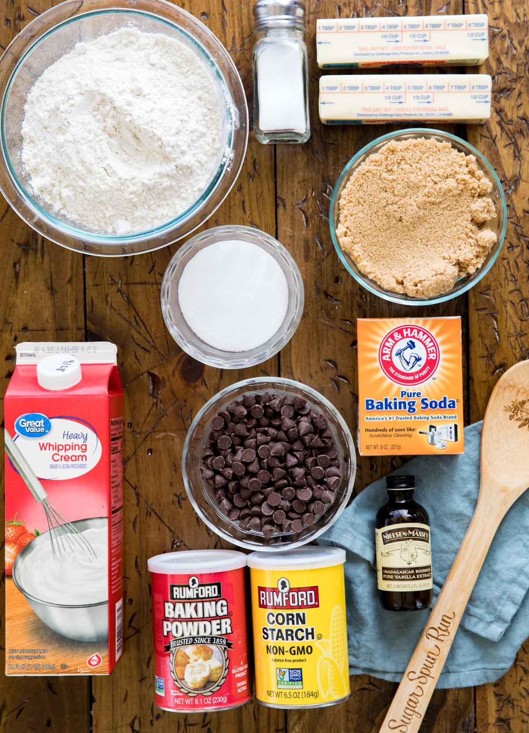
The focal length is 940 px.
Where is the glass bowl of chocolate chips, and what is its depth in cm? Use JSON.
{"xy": [268, 463], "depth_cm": 65.8}
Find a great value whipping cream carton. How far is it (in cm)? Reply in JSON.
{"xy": [63, 509], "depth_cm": 64.0}
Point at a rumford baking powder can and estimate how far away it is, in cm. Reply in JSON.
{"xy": [199, 630], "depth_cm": 63.3}
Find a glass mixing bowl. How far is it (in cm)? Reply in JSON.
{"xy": [493, 224], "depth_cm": 67.2}
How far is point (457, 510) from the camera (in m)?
0.681
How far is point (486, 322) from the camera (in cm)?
70.2
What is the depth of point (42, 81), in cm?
63.8
